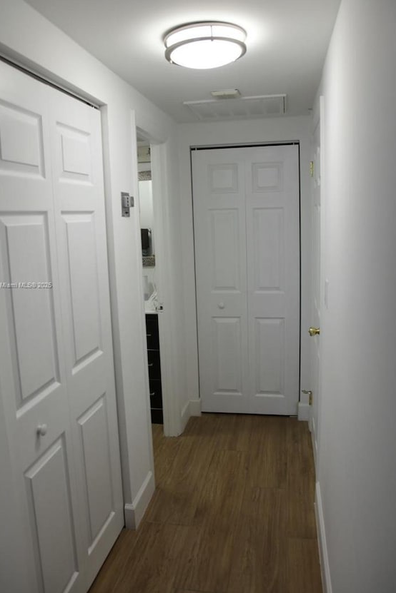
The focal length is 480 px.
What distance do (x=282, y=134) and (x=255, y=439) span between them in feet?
7.13

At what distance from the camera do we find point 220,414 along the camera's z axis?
3.82m

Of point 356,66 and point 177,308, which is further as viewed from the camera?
point 177,308

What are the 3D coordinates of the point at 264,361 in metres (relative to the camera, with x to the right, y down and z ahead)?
(0.51, 0.50, 3.69)

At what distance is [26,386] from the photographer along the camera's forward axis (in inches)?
62.0

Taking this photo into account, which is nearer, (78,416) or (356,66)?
(356,66)

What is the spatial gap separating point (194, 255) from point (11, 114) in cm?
224

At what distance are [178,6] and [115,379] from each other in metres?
1.59

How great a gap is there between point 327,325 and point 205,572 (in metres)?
1.23

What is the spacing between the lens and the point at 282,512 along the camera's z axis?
2.57m

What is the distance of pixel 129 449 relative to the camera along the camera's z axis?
2.40 m

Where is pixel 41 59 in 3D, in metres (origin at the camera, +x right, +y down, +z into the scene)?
(-0.53, -0.80, 1.59)

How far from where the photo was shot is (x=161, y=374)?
3486 millimetres

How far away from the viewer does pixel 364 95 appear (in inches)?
43.6

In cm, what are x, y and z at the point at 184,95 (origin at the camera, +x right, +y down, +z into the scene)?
(-8, -113, 266)

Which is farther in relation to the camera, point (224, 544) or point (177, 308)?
point (177, 308)

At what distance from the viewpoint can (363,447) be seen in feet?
3.81

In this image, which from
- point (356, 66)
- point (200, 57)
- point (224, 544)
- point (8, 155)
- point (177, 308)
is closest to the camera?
point (356, 66)

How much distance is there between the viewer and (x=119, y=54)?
1.96 meters

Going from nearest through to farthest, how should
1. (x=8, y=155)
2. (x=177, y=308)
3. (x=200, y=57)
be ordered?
(x=8, y=155) → (x=200, y=57) → (x=177, y=308)

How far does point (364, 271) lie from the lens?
3.75ft

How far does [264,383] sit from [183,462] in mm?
942

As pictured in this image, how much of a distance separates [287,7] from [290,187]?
192cm
